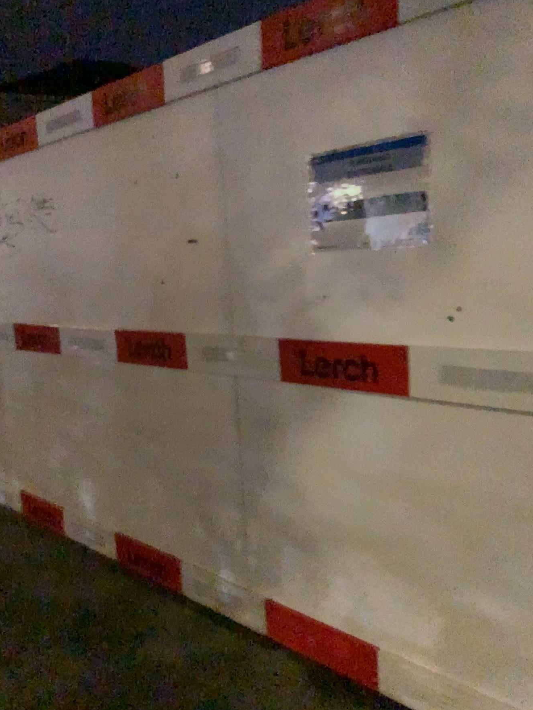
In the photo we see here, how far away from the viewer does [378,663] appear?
2087 mm

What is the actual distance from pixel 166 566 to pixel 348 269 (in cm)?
162

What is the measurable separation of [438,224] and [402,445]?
64cm

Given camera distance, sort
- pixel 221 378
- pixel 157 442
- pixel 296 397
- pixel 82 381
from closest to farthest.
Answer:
pixel 296 397, pixel 221 378, pixel 157 442, pixel 82 381

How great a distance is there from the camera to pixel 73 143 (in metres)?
2.93

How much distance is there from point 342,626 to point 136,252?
1.64 meters

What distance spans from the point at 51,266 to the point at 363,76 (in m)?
1.99

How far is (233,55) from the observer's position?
7.03 feet

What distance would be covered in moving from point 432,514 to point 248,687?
890 mm

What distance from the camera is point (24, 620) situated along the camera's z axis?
2635 millimetres

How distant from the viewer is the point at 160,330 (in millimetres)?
2670

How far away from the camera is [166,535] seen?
113 inches

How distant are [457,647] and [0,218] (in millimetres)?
3102

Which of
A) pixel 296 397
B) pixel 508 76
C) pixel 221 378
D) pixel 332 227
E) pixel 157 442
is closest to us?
pixel 508 76

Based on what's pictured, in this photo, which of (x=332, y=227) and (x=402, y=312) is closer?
(x=402, y=312)

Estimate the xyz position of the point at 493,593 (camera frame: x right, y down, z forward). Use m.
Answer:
(0.62, 0.65, 1.78)

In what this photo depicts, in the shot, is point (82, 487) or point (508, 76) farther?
point (82, 487)

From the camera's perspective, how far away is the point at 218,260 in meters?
2.37

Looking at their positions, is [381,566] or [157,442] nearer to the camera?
[381,566]

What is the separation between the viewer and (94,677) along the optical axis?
7.34 feet

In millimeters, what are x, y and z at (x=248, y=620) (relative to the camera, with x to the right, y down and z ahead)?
(-70, 1021, 2503)

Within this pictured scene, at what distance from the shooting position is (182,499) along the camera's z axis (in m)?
2.75

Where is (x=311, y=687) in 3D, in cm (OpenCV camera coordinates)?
(15, 111, 219)
